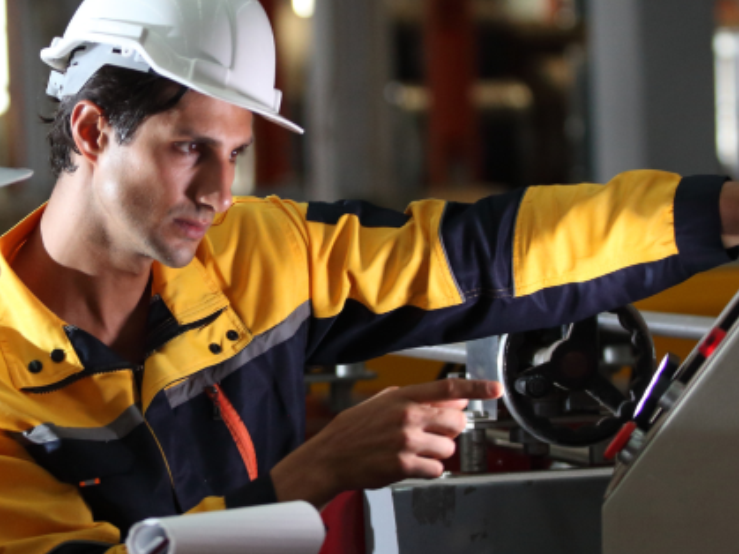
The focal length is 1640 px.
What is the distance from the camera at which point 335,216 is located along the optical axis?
2.19 meters

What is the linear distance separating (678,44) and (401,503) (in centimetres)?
484

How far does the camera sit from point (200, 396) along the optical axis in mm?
2000

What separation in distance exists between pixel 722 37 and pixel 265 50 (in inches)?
427

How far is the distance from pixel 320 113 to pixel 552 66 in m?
3.86

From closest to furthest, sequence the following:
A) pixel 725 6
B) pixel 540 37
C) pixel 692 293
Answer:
pixel 692 293 < pixel 540 37 < pixel 725 6

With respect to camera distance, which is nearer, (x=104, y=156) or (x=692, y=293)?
(x=104, y=156)

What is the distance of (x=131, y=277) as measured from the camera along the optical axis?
201cm

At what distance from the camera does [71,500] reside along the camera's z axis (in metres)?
1.86

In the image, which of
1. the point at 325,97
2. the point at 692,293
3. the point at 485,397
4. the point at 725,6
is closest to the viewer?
the point at 485,397

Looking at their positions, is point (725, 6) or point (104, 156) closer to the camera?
point (104, 156)

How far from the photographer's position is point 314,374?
9.86ft

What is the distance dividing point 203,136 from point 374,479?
46cm

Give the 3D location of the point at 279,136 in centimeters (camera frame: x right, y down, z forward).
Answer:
(-70, -108, 1264)

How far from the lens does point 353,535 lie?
7.37 feet

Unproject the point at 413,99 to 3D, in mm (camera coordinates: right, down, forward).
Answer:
(301, -1229, 11416)

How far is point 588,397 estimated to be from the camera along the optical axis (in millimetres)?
2290

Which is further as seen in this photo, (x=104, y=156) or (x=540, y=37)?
(x=540, y=37)

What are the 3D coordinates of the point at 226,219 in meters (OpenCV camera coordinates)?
(-0.19, -0.08, 2.15)

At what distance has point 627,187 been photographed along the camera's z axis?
79.2 inches

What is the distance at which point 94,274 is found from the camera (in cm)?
199

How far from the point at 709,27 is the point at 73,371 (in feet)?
17.2

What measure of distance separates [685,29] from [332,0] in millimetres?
2869
